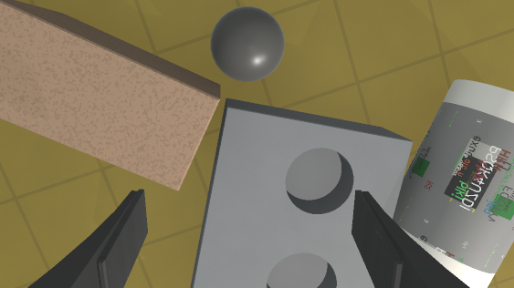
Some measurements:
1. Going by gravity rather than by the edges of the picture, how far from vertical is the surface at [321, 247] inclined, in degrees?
Approximately 90 degrees.
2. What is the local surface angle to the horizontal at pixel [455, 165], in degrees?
Approximately 55 degrees.
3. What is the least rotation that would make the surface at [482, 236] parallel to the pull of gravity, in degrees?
Approximately 84 degrees.
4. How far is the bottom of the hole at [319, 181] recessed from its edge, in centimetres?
Approximately 2.2 cm.
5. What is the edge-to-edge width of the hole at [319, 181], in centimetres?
Approximately 3.9 cm.
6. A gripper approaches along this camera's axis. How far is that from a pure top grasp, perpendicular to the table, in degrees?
Approximately 14 degrees.
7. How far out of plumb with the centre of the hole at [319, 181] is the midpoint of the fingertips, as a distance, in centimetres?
Approximately 4.7 cm.
